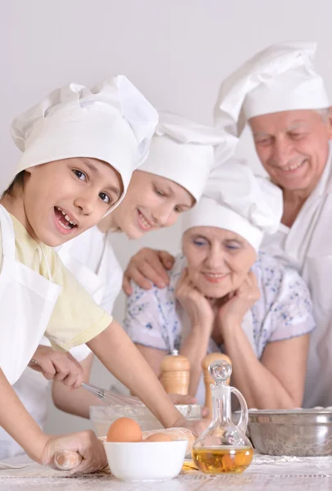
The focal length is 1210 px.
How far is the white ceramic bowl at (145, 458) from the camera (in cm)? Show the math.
Edge pixels: (107, 461), (184, 460)
Physical size: about 8.8 cm
Size in pixels = sqrt((184 - 107)^2 + (461 - 460)^2) = 77 px
Depth = focal length * physical size / size in pixels = 1210 * 8.8 / 77 = 138.3 cm
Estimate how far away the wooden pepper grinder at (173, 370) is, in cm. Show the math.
Edge pixels: (176, 349), (172, 394)
Physical size: about 6.8 cm
Size in pixels = sqrt((176 - 172)^2 + (394 - 349)^2) = 45 px
Depth = focal length * physical size / size in pixels = 1210 * 6.8 / 45 = 182.8 cm
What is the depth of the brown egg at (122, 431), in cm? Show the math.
Edge pixels: (106, 435), (142, 435)
Physical size: about 4.1 cm
Size in pixels = 142 - 106 = 36 px
Depth = focal length * physical size / size in pixels = 1210 * 4.1 / 36 = 137.8 cm
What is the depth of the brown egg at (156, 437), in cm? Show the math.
Edge pixels: (144, 440), (173, 440)
Physical size: about 3.4 cm
Size in pixels = 173 - 144 = 29 px
Depth = focal length * physical size / size in pixels = 1210 * 3.4 / 29 = 141.9 cm
